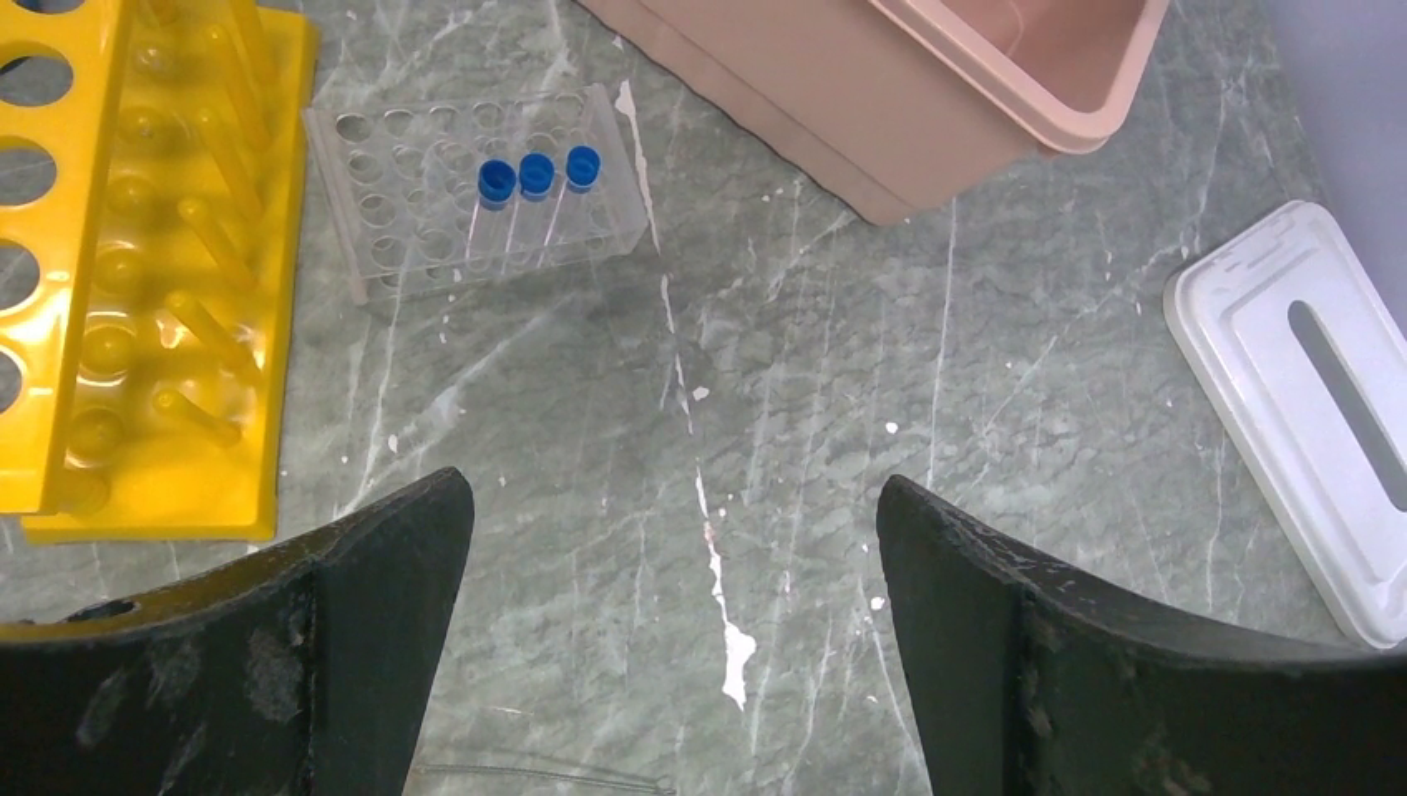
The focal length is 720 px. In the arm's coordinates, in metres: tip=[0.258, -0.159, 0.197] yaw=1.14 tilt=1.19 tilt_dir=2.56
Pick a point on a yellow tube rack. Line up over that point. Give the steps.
Yellow tube rack: pixel (143, 339)
Where the gripper would land: (539, 548)
Gap right in the image ≈ -0.157 m
Gap up in the image ≈ 0.072 m
Image right, in the arm's axes = (cos(yaw), sin(yaw)) = (cos(1.14), sin(1.14)) = (0.418, 0.909)
Image up, in the arm's axes = (-sin(yaw), cos(yaw)) = (-0.909, 0.418)
Move = gap right · image right + gap up · image up = -0.157 · (0.418, 0.909) + 0.072 · (-0.909, 0.418) = (-0.131, -0.113) m
Target = tip + move = (0.258, -0.159) + (-0.131, -0.113) = (0.127, -0.272) m
Length of the move = √((-0.131)² + (-0.113)²) = 0.173 m
Lined up already (within 0.02 m)? 0.173 ≥ 0.02, so no
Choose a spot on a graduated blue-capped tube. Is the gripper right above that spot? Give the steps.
Graduated blue-capped tube: pixel (583, 158)
Where the gripper would land: (539, 548)
Gap right in the image ≈ -0.006 m, after correcting for the viewing angle (in raw pixels, the point is right of the landing spot)
Gap up in the image ≈ 0.140 m
Image right, in the arm's axes = (cos(yaw), sin(yaw)) = (cos(1.14), sin(1.14)) = (0.418, 0.909)
Image up, in the arm's axes = (-sin(yaw), cos(yaw)) = (-0.909, 0.418)
Move = gap right · image right + gap up · image up = -0.006 · (0.418, 0.909) + 0.140 · (-0.909, 0.418) = (-0.130, 0.053) m
Target = tip + move = (0.258, -0.159) + (-0.130, 0.053) = (0.128, -0.106) m
Length of the move = √((-0.130)² + 0.053²) = 0.140 m
Lined up (within 0.02 m)? 0.140 ≥ 0.02, so no
